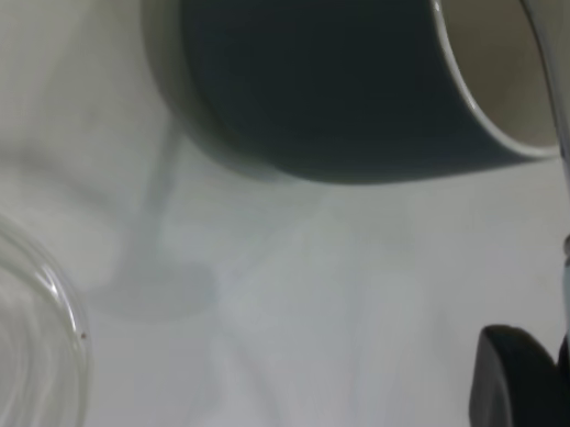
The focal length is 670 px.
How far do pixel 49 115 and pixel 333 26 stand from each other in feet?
0.263

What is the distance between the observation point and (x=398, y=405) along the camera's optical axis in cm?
26.3

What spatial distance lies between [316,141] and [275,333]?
0.259ft

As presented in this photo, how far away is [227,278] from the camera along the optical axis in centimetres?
21.2

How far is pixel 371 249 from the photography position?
0.250 metres

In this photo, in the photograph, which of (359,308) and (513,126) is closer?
(513,126)

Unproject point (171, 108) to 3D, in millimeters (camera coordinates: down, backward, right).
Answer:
(-31, -198, -33)

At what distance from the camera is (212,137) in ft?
0.677

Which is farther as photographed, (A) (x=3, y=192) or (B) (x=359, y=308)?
(B) (x=359, y=308)

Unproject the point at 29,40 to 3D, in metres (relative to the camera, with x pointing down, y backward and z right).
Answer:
(-0.044, -0.172, -0.065)

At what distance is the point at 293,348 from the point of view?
9.04 inches

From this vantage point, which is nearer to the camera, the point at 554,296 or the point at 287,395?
the point at 287,395

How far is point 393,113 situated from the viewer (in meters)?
0.145

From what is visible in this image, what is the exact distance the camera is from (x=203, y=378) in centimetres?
20.8

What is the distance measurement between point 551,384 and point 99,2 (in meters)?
0.148

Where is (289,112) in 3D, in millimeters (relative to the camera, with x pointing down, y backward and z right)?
(-26, -171, 1)

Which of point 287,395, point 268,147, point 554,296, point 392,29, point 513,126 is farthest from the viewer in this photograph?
point 554,296

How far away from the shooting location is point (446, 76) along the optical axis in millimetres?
130

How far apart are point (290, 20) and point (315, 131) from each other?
0.030 metres

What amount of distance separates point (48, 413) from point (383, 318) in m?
0.127

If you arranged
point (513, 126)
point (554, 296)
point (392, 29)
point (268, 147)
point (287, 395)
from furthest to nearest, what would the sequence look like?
point (554, 296), point (287, 395), point (268, 147), point (513, 126), point (392, 29)

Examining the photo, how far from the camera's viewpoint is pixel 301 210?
22.9 centimetres

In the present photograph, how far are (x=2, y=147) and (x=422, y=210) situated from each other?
0.158 metres
